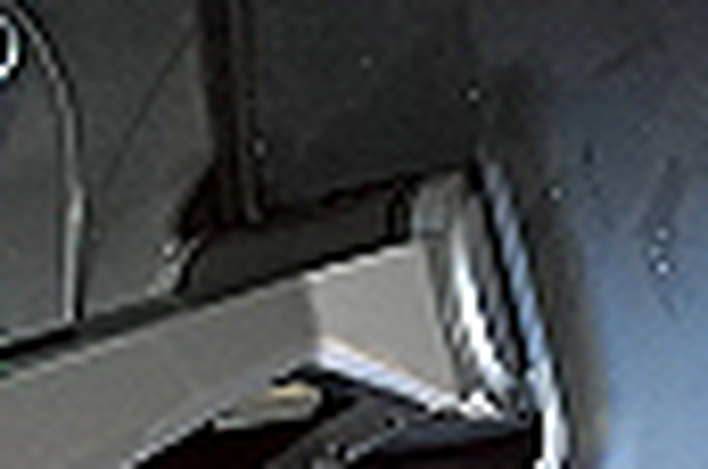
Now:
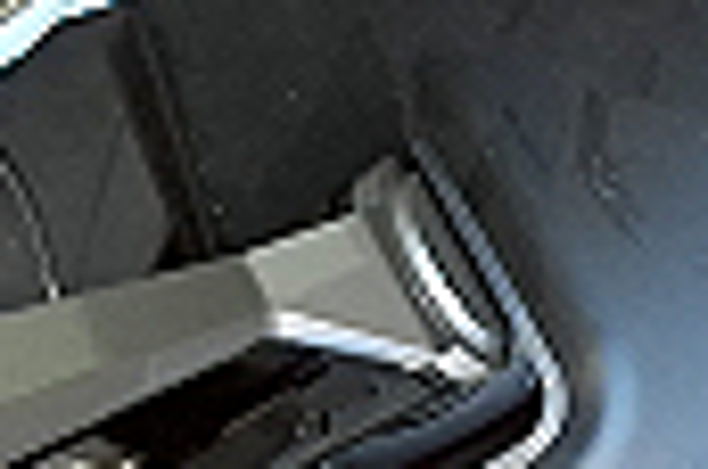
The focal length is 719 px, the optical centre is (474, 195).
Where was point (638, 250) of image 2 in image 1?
[676, 333]
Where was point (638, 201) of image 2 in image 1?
[690, 285]
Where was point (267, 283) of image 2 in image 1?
[321, 310]
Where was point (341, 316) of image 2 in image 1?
[381, 351]
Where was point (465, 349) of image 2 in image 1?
[483, 393]
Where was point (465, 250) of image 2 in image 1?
[508, 288]
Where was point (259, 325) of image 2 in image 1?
[306, 349]
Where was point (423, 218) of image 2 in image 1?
[477, 248]
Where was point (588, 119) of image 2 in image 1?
[666, 188]
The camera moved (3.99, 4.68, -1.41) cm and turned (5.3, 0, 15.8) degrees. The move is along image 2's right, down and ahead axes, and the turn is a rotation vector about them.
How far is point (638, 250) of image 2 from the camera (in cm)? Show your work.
Same point in image 1: (676, 333)
Lens distortion: small
Without the rotation = (676, 333) rotated by (-5.3, 0, -15.8) degrees = (719, 341)
Disparity in y = 341 - 250 = 91 px
Pixels from centre = 341 - 195 = 146 px
Depth = (focal length * move down - pixels from centre * move ahead) / disparity = (719 * 4.68 - 146 * (-1.41)) / 91 = (3364.92 - (-205.86)) / 91 = 3570.78 / 91 = 39.2 cm
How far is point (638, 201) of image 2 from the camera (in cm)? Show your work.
Same point in image 1: (690, 285)
Lens distortion: small
Without the rotation = (690, 285) rotated by (-5.3, 0, -15.8) degrees = (718, 289)
Disparity in y = 289 - 201 = 88 px
Pixels from centre = 289 - 195 = 94 px
Depth = (focal length * move down - pixels from centre * move ahead) / disparity = (719 * 4.68 - 94 * (-1.41)) / 88 = (3364.92 - (-132.54)) / 88 = 3497.46 / 88 = 39.7 cm
